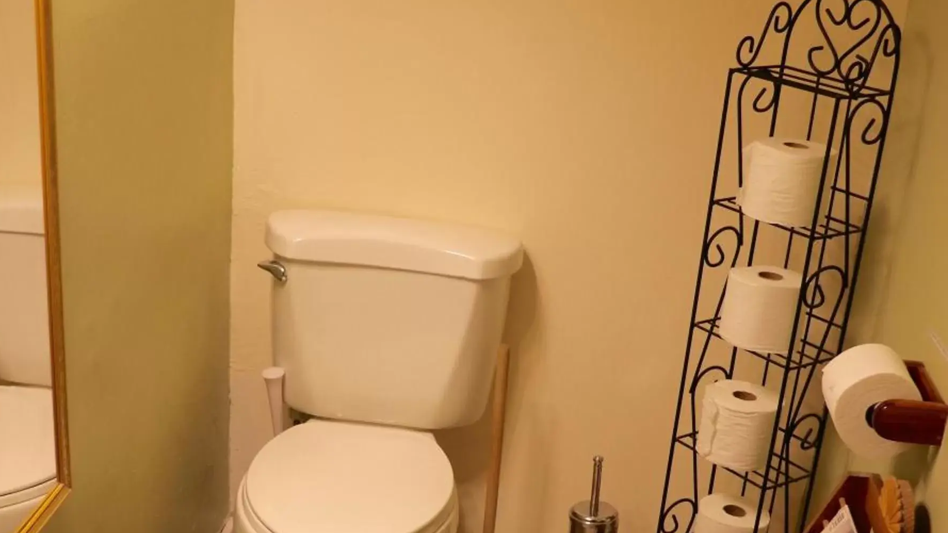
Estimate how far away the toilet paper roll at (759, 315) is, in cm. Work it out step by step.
Edges: (763, 266), (763, 355)
True size ≈ 15.0 cm
Apparent size = 355 − 266 = 89 px
Focal length ≈ 1300 px
Depth = focal length × true size ÷ apparent size = 1300 × 15.0 ÷ 89 = 219.1 cm
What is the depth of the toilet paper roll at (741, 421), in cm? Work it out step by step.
Edges: (747, 382), (729, 471)
True size ≈ 15.8 cm
Apparent size = √((747 − 729)² + (471 − 382)²) = 91 px
Depth = focal length × true size ÷ apparent size = 1300 × 15.8 ÷ 91 = 225.7 cm
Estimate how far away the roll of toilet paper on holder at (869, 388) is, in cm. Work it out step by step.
Edges: (876, 343), (877, 473)
True size ≈ 18.3 cm
Apparent size = √((877 − 876)² + (473 − 343)²) = 130 px
Depth = focal length × true size ÷ apparent size = 1300 × 18.3 ÷ 130 = 183.0 cm
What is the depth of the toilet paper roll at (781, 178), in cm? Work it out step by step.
Edges: (781, 139), (781, 227)
True size ≈ 14.3 cm
Apparent size = 227 − 139 = 88 px
Depth = focal length × true size ÷ apparent size = 1300 × 14.3 ÷ 88 = 211.2 cm
